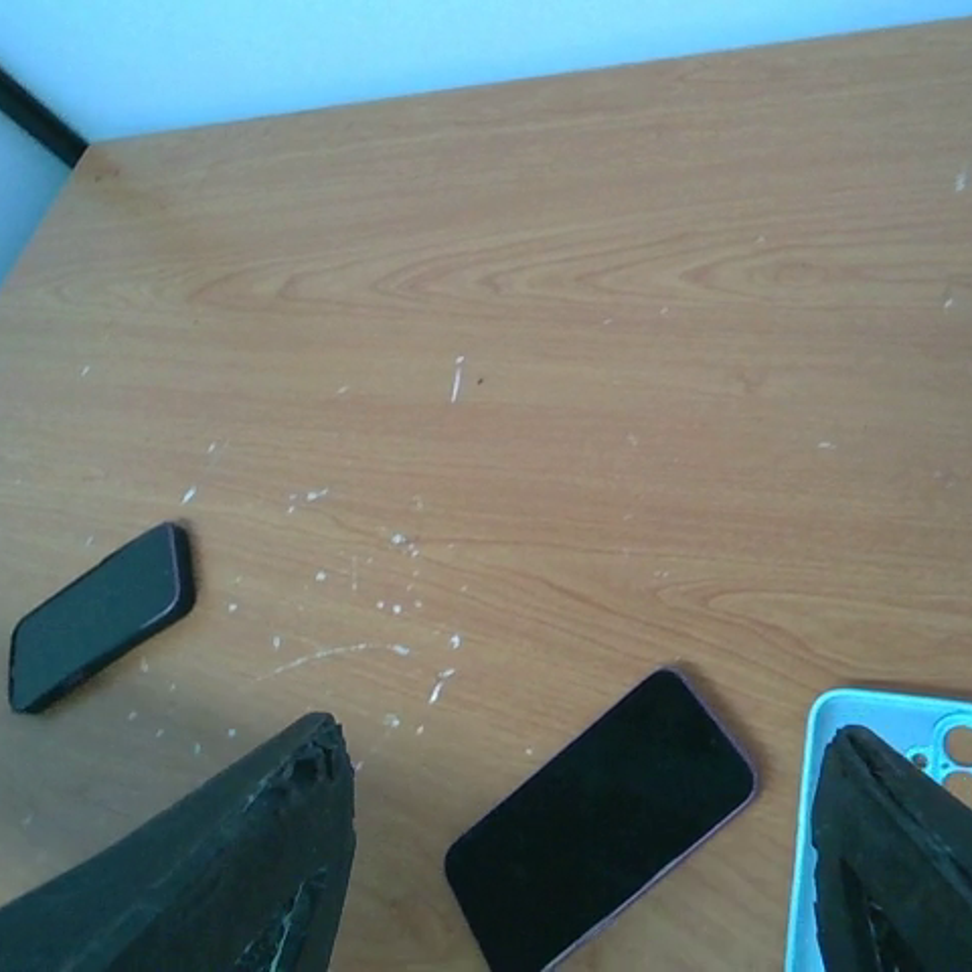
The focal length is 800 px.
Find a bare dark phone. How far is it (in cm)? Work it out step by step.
Pixel: (651, 780)
Endpoints: (472, 931), (718, 723)
Apparent size = sqrt((718 - 472)**2 + (931 - 723)**2) = 322 px
Physical size ~ 14.5 cm
Distance from the camera = focal length * physical size / apparent size = 800 * 14.5 / 322 = 36.0 cm
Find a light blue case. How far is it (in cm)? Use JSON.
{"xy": [912, 723], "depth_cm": 32.3}
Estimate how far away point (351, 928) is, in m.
0.381
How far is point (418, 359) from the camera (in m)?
0.528
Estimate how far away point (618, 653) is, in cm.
38.9
